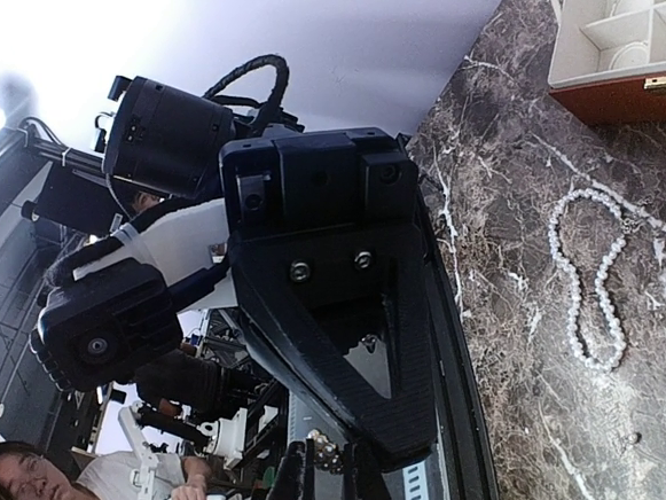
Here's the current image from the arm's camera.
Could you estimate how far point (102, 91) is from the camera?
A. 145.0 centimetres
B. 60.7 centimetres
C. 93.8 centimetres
B
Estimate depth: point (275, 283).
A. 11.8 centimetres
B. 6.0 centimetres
A
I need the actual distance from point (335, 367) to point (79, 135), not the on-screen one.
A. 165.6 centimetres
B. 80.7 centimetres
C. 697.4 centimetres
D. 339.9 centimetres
B
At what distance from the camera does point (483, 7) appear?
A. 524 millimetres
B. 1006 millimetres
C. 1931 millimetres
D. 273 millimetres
A
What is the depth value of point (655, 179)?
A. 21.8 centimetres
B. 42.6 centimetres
A
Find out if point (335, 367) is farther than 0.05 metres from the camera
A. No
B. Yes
B
